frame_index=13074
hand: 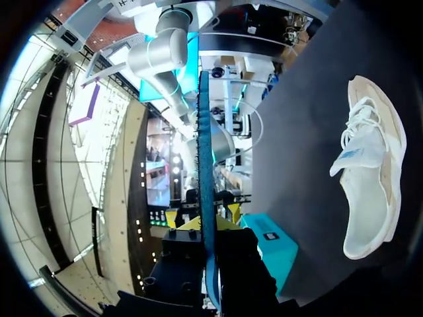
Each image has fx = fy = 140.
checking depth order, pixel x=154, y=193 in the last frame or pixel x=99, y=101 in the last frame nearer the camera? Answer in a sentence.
Of pixel x=154, y=193 in the last frame and pixel x=99, y=101 in the last frame, the one in front from the camera's view is pixel x=99, y=101 in the last frame.
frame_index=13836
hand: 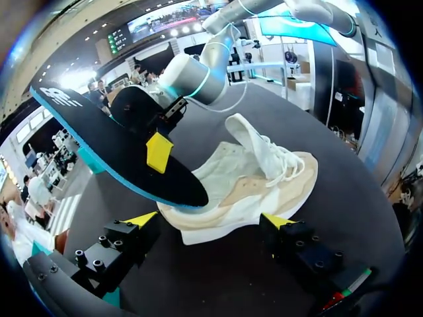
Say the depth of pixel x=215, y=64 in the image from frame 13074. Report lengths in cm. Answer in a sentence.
The camera is separated from pixel x=215, y=64 in the image from frame 13074 by 283 centimetres.
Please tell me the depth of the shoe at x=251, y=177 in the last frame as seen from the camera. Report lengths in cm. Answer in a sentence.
The z-distance from the camera to the shoe at x=251, y=177 in the last frame is 15 centimetres.
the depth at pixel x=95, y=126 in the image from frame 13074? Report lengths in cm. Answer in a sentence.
Pixel x=95, y=126 in the image from frame 13074 is at a depth of 354 centimetres.
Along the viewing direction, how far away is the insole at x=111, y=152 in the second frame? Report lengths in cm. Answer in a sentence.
As far as I can tell, the insole at x=111, y=152 in the second frame is 9 centimetres from the camera.
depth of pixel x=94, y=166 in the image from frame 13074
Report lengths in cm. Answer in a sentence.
The z-distance from the camera to pixel x=94, y=166 in the image from frame 13074 is 403 centimetres.
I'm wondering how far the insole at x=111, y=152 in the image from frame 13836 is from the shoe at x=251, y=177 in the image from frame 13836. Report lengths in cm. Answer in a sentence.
The direct distance between the shoe at x=251, y=177 in the image from frame 13836 and the insole at x=111, y=152 in the image from frame 13836 works out to 14 centimetres.
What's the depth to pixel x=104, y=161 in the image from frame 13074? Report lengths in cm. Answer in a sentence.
The photo places pixel x=104, y=161 in the image from frame 13074 at a depth of 443 centimetres.
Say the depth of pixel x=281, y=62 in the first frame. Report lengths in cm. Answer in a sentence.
Pixel x=281, y=62 in the first frame sits 150 centimetres from the camera.
